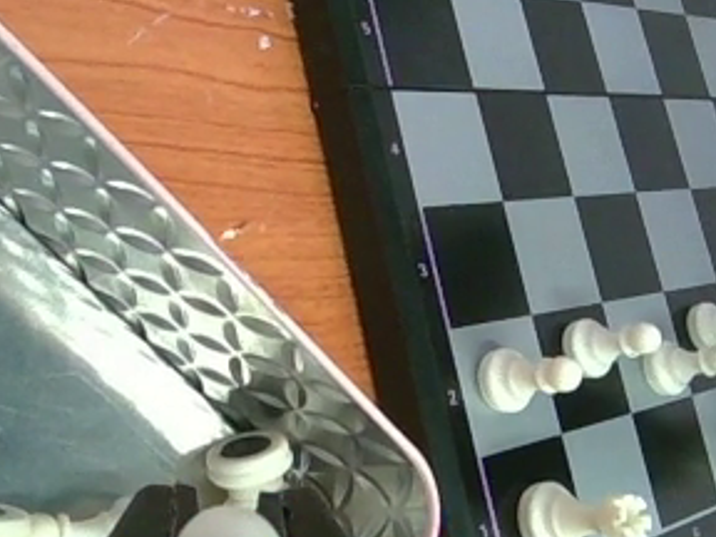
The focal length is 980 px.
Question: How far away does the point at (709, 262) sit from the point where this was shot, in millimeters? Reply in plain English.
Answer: Looks like 336 millimeters.

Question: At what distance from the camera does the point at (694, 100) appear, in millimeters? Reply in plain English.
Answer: Close to 356 millimeters.

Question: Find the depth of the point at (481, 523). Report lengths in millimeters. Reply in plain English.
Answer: Somewhere near 242 millimeters.

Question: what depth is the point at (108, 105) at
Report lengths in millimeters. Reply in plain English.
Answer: The depth is 216 millimeters.

